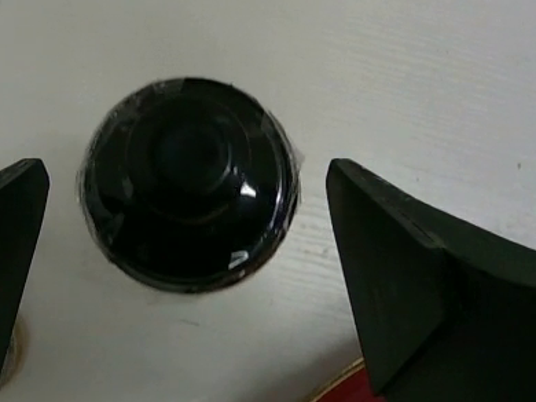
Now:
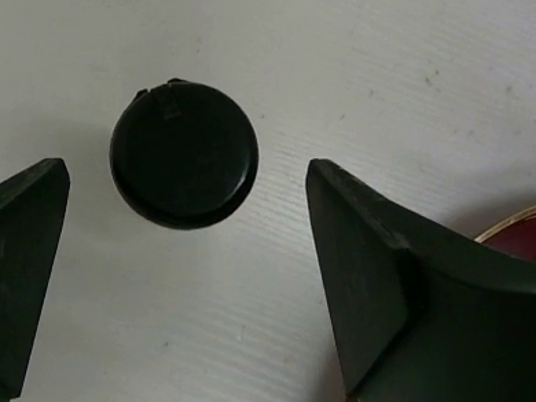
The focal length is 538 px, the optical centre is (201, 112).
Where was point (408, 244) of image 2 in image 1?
on the gripper
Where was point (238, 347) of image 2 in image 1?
out of view
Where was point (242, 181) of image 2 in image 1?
moved
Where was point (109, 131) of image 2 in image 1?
out of view
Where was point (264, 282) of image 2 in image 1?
out of view
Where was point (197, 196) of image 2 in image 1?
moved
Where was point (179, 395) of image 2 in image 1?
out of view
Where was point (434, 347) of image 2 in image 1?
on the gripper
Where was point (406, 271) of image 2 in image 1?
on the gripper
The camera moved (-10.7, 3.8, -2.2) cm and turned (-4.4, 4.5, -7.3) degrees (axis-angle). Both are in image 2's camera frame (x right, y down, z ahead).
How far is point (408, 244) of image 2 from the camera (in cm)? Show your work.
In image 1: it moves with the camera, so can't triangulate
Estimated depth ~ 8.5 cm
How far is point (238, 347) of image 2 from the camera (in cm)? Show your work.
In image 1: out of view, so can't triangulate
Estimated depth ~ 23.7 cm
